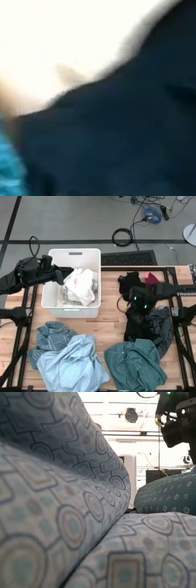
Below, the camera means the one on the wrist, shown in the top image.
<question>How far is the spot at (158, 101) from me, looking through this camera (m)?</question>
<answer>about 0.205 m</answer>
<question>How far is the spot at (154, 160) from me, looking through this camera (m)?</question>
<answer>about 0.207 m</answer>
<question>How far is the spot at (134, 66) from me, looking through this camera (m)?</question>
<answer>about 0.214 m</answer>
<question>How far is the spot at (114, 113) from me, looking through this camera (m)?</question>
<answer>about 0.217 m</answer>
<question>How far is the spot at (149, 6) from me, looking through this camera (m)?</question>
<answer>about 0.222 m</answer>
